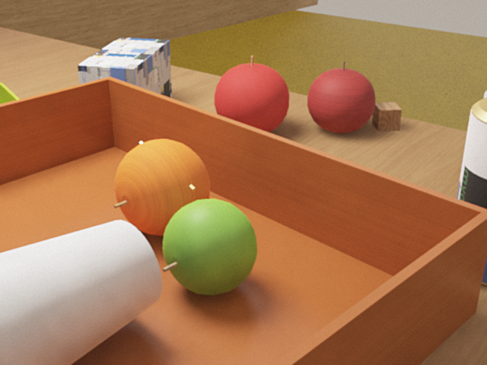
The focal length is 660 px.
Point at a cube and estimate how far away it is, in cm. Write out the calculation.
Position in the image: (386, 116)
Endpoints: (372, 116), (400, 116)
Span in pixels = 400 - 372 = 28 px
Physical span ≈ 3.1 cm
Depth = focal length × physical span / span in pixels = 660 × 3.1 / 28 = 73.1 cm
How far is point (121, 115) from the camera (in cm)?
64.7
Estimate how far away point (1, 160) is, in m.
0.59
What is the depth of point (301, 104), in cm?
80.1
